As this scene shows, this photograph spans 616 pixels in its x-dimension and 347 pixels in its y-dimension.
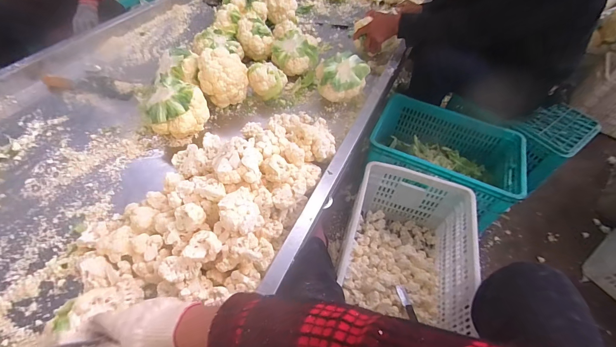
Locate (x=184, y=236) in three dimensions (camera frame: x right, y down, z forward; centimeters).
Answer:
(-24.6, 12.5, 59.0)

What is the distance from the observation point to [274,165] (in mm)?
643

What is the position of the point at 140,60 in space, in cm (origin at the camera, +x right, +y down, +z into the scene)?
(-61.3, -41.4, 108.8)

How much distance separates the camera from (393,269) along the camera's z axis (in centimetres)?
95.7

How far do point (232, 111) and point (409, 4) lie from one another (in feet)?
2.635

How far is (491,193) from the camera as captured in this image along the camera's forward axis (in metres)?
0.956

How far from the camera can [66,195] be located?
2.338 ft

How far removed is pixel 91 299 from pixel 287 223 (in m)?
0.365

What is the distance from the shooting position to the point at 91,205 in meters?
0.695

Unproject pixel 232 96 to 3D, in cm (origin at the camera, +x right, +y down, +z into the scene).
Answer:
(-22.5, -22.8, 87.9)

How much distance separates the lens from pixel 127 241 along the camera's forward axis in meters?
0.586

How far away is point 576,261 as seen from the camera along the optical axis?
3.590ft

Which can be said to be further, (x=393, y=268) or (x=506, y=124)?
(x=506, y=124)

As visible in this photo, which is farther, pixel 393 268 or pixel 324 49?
pixel 324 49

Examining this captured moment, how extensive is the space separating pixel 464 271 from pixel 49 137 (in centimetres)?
122.4

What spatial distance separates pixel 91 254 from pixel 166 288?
192 mm

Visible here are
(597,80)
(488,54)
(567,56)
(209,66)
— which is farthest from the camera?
(597,80)

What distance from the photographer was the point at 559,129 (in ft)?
3.715

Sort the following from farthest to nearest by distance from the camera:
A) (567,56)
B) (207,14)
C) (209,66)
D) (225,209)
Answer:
(207,14)
(567,56)
(209,66)
(225,209)

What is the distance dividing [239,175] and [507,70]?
1.167m

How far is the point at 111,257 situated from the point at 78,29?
963mm

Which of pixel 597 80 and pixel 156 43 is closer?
pixel 156 43

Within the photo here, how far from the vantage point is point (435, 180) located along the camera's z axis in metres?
0.959
